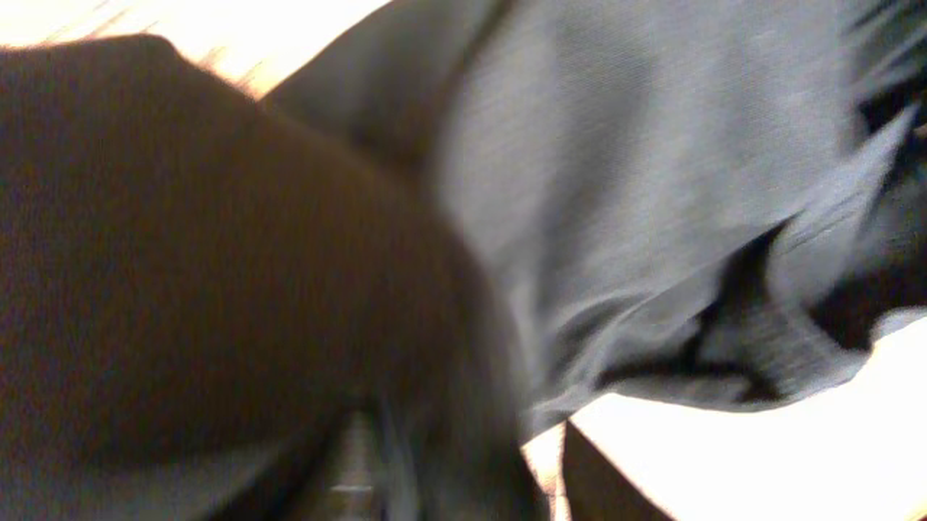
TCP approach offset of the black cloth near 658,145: 7.5 cm.
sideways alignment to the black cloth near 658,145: 6.0 cm right.
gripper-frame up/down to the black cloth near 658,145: 4.1 cm up.
